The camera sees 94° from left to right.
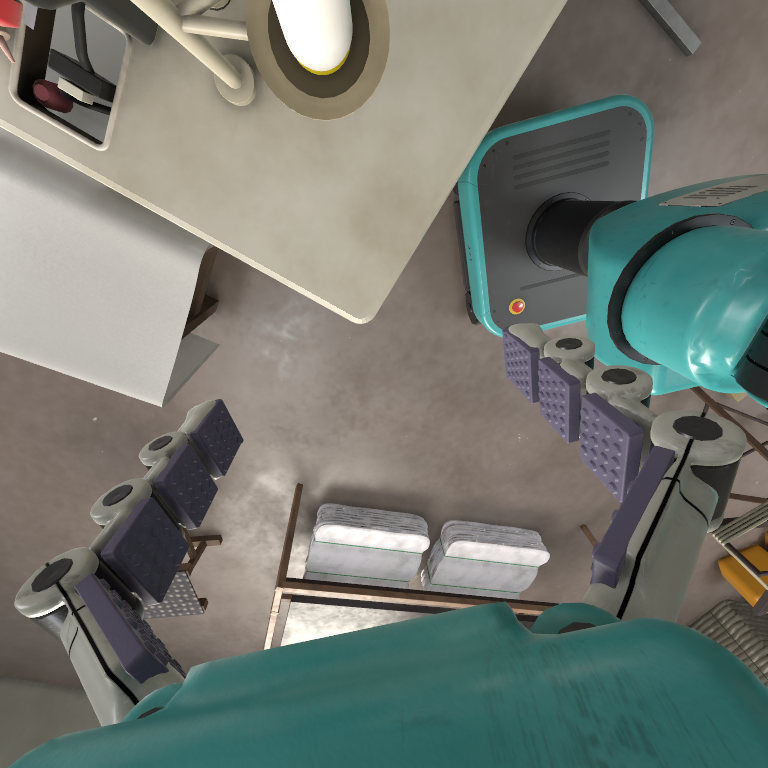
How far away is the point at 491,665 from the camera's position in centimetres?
3.7

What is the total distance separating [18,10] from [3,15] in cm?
1.5

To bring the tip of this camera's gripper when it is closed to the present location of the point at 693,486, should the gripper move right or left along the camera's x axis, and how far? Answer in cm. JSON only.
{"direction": "right", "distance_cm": 6.7}

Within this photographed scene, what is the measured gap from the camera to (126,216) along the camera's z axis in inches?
24.29

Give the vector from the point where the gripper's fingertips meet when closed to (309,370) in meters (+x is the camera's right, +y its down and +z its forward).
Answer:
(-0.278, -0.053, 1.220)

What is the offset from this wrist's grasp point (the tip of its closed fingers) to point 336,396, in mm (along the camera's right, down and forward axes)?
(-183, 49, 1281)

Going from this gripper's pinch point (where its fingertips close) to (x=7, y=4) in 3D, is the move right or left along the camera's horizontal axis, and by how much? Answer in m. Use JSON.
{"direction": "left", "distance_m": 0.231}

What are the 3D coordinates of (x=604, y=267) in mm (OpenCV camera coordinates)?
(311, -165, 504)

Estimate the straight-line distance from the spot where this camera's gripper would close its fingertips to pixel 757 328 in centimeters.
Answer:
34.5

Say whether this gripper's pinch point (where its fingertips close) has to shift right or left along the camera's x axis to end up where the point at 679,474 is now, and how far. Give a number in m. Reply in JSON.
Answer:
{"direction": "right", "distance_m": 0.062}

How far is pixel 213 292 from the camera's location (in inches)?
47.63

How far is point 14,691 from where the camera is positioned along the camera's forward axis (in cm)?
215.8

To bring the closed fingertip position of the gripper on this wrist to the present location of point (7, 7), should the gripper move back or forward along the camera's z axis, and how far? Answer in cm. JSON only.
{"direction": "forward", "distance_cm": 7.7}

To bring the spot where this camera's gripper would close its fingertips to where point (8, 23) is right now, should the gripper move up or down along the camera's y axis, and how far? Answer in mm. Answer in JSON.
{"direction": "up", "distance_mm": 236}

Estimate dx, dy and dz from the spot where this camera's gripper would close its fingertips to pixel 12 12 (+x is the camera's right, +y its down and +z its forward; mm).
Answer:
(-233, -242, 82)

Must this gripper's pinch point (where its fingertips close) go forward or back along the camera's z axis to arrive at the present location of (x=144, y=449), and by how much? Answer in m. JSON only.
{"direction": "back", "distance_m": 0.027}

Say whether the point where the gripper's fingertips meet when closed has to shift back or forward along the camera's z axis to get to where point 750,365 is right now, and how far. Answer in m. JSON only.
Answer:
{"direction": "forward", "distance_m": 0.144}

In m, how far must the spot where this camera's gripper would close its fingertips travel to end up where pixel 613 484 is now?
0.09

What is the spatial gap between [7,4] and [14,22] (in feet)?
0.04
